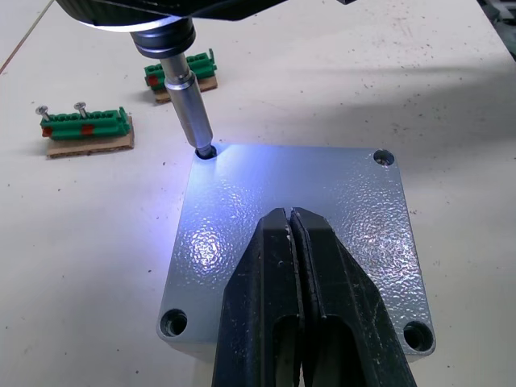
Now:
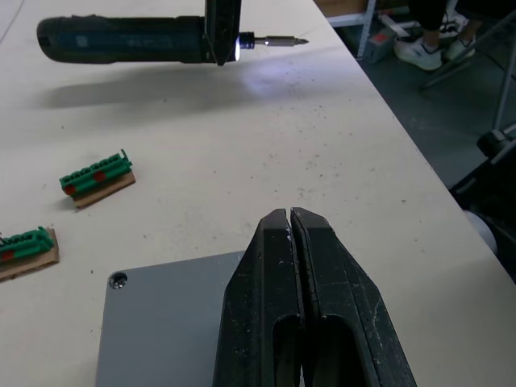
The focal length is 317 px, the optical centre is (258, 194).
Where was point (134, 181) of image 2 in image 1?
[216, 86]
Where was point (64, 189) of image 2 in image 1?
[146, 78]
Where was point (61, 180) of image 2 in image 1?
[146, 68]
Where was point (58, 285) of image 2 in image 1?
[130, 169]
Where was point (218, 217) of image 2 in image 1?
[301, 136]
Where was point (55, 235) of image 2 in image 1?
[132, 122]
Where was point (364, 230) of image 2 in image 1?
[463, 180]
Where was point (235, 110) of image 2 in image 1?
[330, 34]
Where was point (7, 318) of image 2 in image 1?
[80, 189]
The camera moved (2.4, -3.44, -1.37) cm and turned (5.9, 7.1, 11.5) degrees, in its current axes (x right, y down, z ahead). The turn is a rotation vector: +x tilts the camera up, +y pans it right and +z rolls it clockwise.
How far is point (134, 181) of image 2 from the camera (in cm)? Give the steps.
Same point in image 1: (216, 86)
Lens distortion: small
With the camera's turn undone = (216, 86) rotated by (-5.9, -7.1, -11.5) degrees = (159, 133)
Parallax in y = 133 - 181 = -48 px
Pixels from centre = 133 - 194 = -61 px
Depth = (focal length * move down - pixels from centre * move ahead) / parallax = (317 * (-3.44) - (-61) * (-1.37)) / (-48) = (-1090.48 - 83.57) / (-48) = -1174.05 / (-48) = 24.5 cm
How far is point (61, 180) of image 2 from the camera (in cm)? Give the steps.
Same point in image 1: (146, 68)
Lens distortion: small
With the camera's turn undone = (146, 68) rotated by (-5.9, -7.1, -11.5) degrees = (83, 127)
Parallax in y = 127 - 180 = -53 px
Pixels from centre = 127 - 194 = -67 px
Depth = (focal length * move down - pixels from centre * move ahead) / parallax = (317 * (-3.44) - (-67) * (-1.37)) / (-53) = (-1090.48 - 91.79) / (-53) = -1182.27 / (-53) = 22.3 cm
